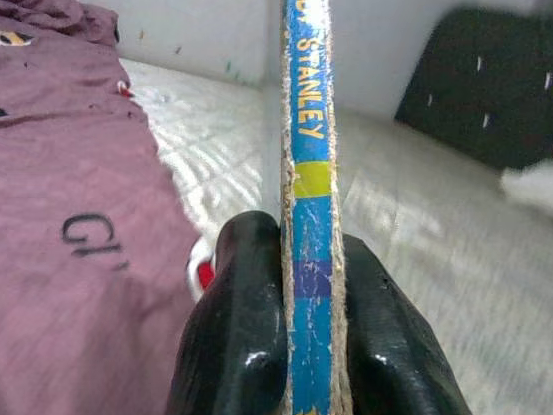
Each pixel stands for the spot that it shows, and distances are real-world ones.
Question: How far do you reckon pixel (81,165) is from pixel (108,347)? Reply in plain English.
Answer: That's roughly 316 mm.

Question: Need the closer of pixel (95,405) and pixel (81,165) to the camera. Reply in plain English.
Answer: It's pixel (95,405).

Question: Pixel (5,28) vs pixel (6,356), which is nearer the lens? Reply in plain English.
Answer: Pixel (6,356) is nearer.

